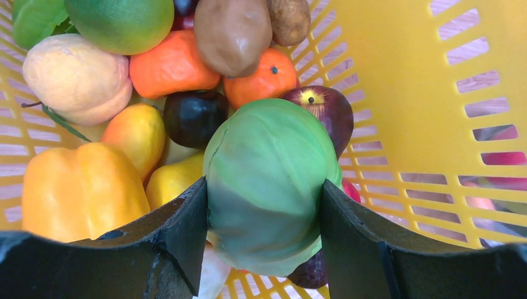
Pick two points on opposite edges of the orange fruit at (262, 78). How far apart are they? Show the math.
Real size ≈ 7.3 cm
Edges: (227, 99), (291, 62)
Apparent size = √((291 − 227)² + (99 − 62)²) = 74 px
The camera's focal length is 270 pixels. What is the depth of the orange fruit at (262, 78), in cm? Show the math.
Distance = focal length × real size ÷ apparent size = 270 × 7.3 ÷ 74 = 26.6 cm
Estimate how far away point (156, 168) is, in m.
0.27
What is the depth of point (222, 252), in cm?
13.8
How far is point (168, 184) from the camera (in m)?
0.23
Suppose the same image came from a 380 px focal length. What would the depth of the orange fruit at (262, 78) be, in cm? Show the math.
Distance = focal length × real size ÷ apparent size = 380 × 7.3 ÷ 74 = 37.5 cm
